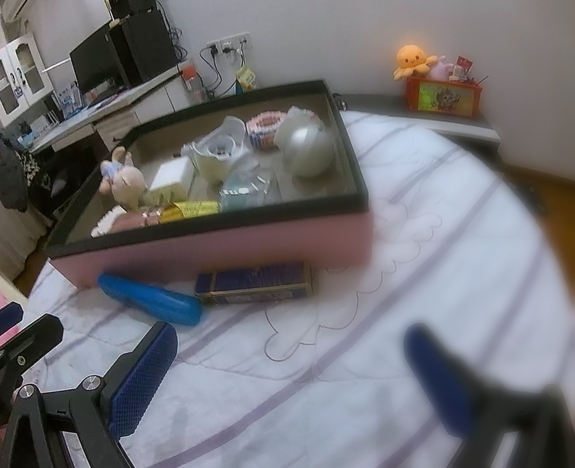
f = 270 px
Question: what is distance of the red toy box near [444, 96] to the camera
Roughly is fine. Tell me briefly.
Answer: I'd say 89 cm.

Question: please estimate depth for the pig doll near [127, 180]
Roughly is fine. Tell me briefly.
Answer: It's 23 cm away.

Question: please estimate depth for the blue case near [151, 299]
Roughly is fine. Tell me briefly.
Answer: Somewhere near 16 cm.

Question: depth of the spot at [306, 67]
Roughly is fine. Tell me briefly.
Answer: It's about 115 cm away.

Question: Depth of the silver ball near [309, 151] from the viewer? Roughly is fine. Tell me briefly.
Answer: Roughly 21 cm.

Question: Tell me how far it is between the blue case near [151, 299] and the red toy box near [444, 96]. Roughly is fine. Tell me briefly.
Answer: Approximately 121 cm.

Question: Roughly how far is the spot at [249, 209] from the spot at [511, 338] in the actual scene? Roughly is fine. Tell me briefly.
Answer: 18 cm or so.

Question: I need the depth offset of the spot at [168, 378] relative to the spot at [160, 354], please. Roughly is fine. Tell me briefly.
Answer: The spot at [168, 378] sits 5 cm further back.

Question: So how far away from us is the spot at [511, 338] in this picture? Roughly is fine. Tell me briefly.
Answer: The depth is 11 cm.

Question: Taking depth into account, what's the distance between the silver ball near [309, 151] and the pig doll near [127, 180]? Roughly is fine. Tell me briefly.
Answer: Approximately 18 cm.

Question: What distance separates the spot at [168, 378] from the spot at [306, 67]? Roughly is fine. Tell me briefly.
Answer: My estimate is 137 cm.

